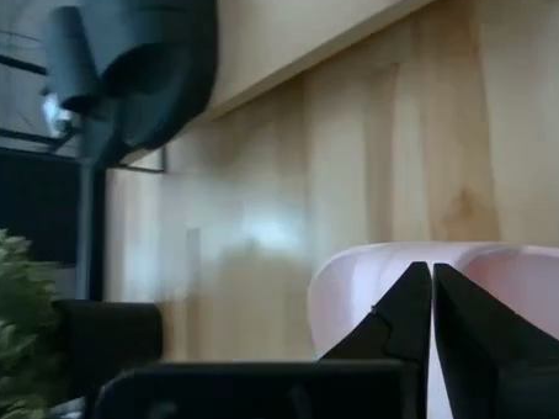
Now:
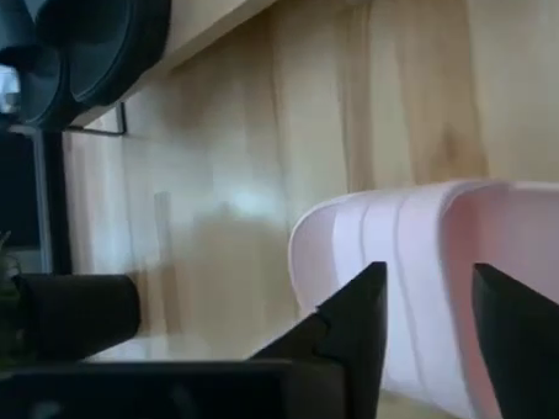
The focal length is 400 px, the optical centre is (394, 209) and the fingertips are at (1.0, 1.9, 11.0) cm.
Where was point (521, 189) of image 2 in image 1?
[531, 253]
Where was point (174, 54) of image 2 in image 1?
[217, 107]
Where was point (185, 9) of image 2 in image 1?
[231, 69]
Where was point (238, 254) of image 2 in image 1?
[261, 290]
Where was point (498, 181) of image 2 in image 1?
[510, 246]
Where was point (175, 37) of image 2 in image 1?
[221, 92]
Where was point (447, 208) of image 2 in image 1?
[464, 266]
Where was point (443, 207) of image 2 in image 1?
[460, 264]
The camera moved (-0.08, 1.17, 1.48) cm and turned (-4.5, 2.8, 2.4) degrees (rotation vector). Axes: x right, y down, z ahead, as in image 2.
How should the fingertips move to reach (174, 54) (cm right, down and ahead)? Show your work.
In image 1: (217, 107)
Lens distortion: small
Corrected for the turn = (217, 107) rotated by (4.5, -2.8, -2.4) degrees = (184, 78)
Parallax in y = 78 - 54 = 24 px
Pixels from centre = 78 - 209 = -131 px
Depth = (focal length × move down - pixels from centre × move ahead) / parallax = (400 × 1.17 - (-131) × 1.48) / 24 = (468 - (-193.88)) / 24 = 661.88 / 24 = 27.6 cm
Right of the camera ≈ -15.4 cm
Down from the camera ≈ -10.8 cm
Offset = (right, down, depth) - fingertips = (-15.4, -10.8, 27.6) - (1.0, 1.9, 11.0) = (-16.4, -12.7, 16.6) cm
Is that point where the fingertips would close? no
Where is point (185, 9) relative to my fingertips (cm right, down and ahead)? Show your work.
In image 1: (231, 69)
Lens distortion: small
Corrected for the turn = (231, 69) rotated by (4.5, -2.8, -2.4) degrees = (195, 37)
Parallax in y = 37 - 9 = 28 px
Pixels from centre = 37 - 209 = -172 px
Depth = (focal length × move down - pixels from centre × move ahead) / parallax = (400 × 1.17 - (-172) × 1.48) / 28 = (468 - (-254.56)) / 28 = 722.56 / 28 = 25.8 cm
Right of the camera ≈ -13.7 cm
Down from the camera ≈ -13.1 cm
Offset = (right, down, depth) - fingertips = (-13.7, -13.1, 25.8) - (1.0, 1.9, 11.0) = (-14.7, -15.0, 14.8) cm
Is that point where the fingertips would close? no
